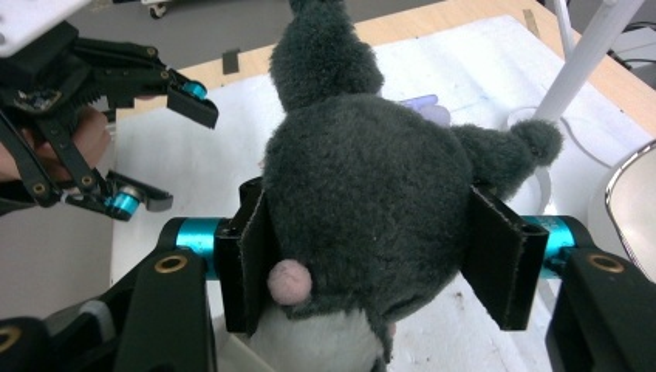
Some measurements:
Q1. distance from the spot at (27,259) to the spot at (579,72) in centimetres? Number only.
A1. 137.8

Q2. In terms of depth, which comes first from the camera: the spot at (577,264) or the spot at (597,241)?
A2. spot at (577,264)

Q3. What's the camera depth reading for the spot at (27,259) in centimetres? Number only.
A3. 101.6

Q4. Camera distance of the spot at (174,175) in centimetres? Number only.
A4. 33.2

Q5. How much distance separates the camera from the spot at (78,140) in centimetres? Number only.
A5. 24.1

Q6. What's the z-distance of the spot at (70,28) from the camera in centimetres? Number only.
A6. 20.7

